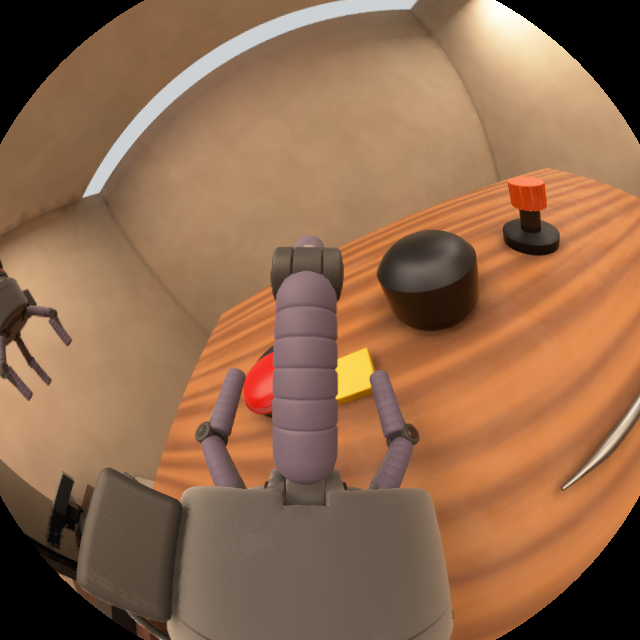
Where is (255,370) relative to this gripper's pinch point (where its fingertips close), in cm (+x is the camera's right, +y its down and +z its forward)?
(-6.4, 4.2, 10.1)

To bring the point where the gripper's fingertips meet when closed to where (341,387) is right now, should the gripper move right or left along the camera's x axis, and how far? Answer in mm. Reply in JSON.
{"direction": "right", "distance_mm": 27}

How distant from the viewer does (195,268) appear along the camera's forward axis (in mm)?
2204

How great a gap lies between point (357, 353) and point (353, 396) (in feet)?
0.156

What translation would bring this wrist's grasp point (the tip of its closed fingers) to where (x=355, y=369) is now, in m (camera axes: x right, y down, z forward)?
(0.041, 0.033, 0.074)

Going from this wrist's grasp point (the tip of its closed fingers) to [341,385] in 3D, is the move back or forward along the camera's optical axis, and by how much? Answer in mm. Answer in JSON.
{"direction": "forward", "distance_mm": 68}

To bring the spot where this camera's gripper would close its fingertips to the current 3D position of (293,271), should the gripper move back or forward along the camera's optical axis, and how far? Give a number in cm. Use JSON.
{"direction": "back", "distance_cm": 8.5}

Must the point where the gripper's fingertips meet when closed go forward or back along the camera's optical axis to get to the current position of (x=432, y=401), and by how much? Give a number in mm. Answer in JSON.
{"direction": "forward", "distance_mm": 21}

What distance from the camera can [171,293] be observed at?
92.88 inches

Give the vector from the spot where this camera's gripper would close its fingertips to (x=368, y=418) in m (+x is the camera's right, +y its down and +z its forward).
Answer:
(0.049, 0.070, 0.041)

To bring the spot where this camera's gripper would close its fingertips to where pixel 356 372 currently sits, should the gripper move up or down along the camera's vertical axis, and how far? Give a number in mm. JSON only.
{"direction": "down", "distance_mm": 35}

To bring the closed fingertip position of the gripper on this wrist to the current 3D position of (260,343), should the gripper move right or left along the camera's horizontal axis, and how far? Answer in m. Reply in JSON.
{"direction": "left", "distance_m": 0.093}

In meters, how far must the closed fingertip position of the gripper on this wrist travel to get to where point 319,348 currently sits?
0.091

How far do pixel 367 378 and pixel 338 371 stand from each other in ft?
0.112

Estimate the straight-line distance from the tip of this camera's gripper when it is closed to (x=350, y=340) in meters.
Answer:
0.133

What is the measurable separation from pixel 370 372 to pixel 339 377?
0.104 ft

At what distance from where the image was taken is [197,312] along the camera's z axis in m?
2.549

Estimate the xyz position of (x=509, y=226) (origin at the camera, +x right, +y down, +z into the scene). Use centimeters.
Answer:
(28.0, -13.8, 21.9)

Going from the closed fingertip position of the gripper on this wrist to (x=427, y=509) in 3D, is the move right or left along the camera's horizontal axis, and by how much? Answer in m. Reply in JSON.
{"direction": "right", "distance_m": 0.034}

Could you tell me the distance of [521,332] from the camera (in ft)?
0.463
